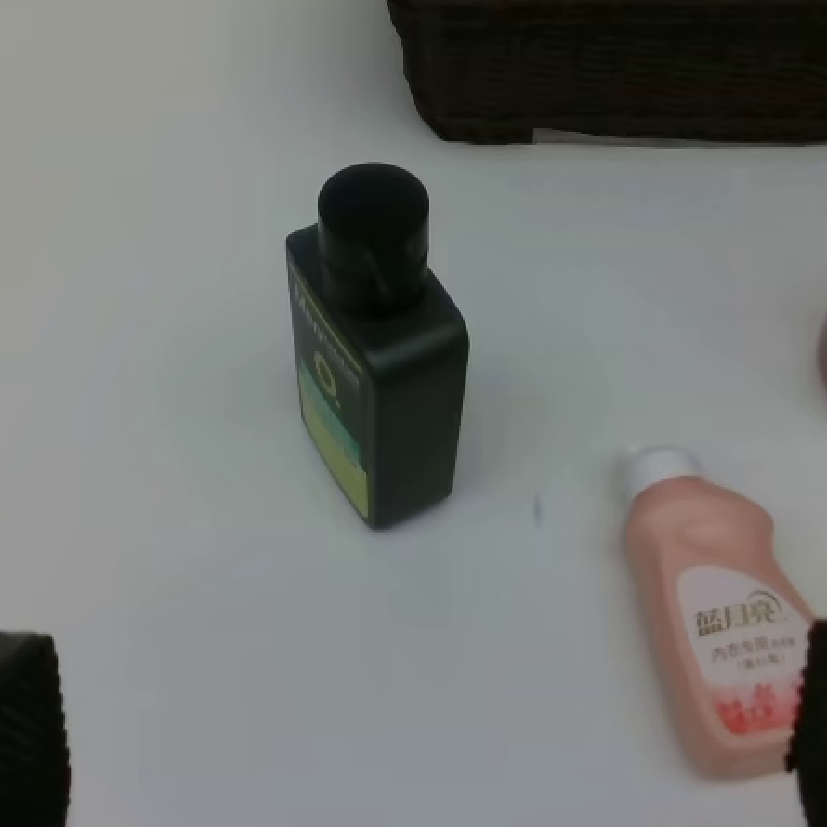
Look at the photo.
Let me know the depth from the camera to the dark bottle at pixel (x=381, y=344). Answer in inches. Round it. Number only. 13
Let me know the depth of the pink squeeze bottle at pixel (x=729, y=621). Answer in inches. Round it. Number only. 14
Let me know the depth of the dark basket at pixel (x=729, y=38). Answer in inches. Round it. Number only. 19
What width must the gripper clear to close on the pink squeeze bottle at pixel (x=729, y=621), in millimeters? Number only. 48
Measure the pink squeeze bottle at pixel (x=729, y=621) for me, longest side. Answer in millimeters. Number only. 114
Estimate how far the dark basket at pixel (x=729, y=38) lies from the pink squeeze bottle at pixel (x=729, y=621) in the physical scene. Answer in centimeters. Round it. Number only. 25
